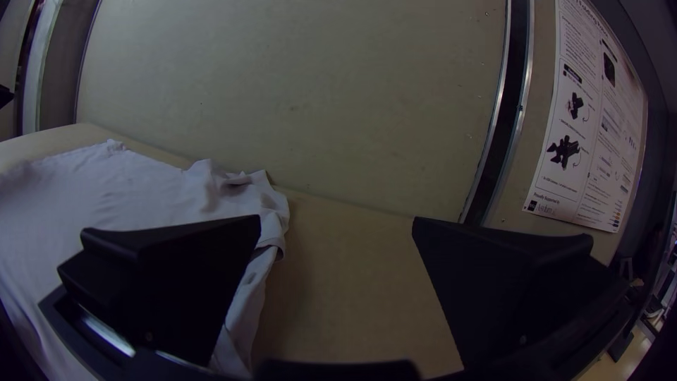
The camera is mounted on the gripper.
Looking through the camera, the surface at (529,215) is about 22.6 inches away.
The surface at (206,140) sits 22.1 inches from the camera.
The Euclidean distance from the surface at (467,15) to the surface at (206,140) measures 30.0 inches.
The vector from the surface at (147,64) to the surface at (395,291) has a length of 33.0 inches.
